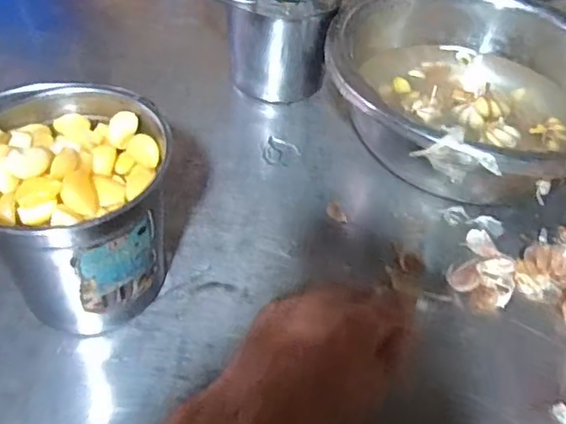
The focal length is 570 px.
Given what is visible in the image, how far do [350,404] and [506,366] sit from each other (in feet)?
0.548

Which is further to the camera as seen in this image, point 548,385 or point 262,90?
point 262,90

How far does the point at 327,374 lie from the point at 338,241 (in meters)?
0.265

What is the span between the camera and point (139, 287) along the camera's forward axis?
1.337 ft

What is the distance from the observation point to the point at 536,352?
448 mm

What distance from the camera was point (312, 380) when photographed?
0.312 m

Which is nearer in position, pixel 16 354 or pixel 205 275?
pixel 16 354

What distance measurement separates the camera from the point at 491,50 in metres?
0.585

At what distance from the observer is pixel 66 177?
36.3cm

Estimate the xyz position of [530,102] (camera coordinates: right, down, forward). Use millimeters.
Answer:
(263, -117, 610)

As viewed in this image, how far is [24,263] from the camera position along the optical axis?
0.392m

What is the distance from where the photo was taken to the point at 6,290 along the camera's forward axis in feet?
1.434

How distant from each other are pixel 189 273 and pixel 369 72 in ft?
1.007

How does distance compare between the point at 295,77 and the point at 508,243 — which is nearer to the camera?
the point at 508,243

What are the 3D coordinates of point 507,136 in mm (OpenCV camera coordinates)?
(215, -73, 552)

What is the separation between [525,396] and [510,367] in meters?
0.022

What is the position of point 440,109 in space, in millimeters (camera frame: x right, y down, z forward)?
(160, -105, 579)

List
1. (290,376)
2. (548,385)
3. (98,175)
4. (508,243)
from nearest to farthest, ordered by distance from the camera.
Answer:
(290,376) < (98,175) < (548,385) < (508,243)

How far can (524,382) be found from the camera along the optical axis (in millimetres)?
430

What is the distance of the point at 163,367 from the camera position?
41.5cm

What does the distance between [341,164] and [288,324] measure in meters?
0.277

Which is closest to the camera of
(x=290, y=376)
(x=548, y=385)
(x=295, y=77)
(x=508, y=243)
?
(x=290, y=376)

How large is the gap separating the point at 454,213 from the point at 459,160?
10.4 cm
